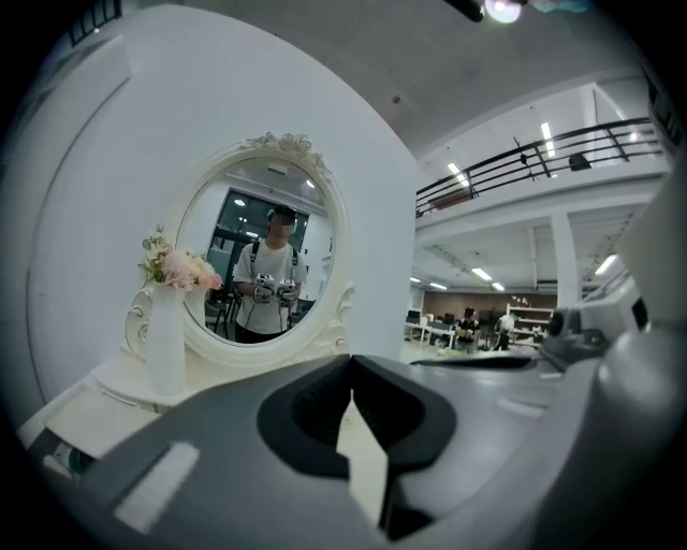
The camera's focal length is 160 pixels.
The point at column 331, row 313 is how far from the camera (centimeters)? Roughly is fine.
about 49 cm
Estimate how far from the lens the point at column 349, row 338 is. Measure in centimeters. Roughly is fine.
about 54 cm
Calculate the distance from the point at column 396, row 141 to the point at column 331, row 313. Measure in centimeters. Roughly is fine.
about 107 cm
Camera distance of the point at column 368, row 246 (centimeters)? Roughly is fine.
about 62 cm
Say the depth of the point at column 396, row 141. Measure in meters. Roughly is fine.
about 0.82 m
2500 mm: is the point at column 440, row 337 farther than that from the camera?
yep
